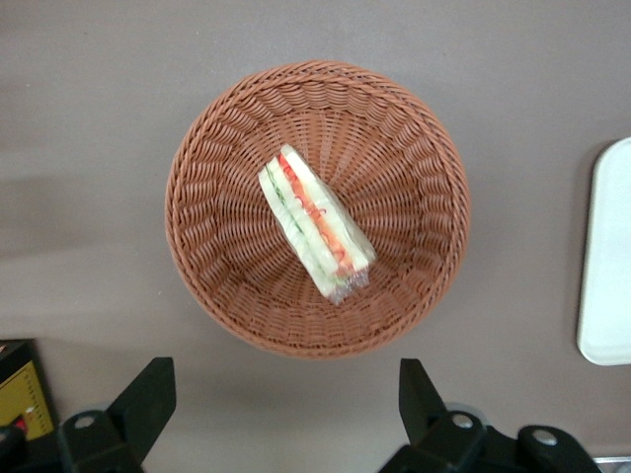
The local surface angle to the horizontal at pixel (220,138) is 64 degrees.
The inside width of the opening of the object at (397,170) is 27 centimeters.
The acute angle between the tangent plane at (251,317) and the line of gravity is 32 degrees.
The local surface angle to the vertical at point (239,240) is 85 degrees.
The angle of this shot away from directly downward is 16 degrees.
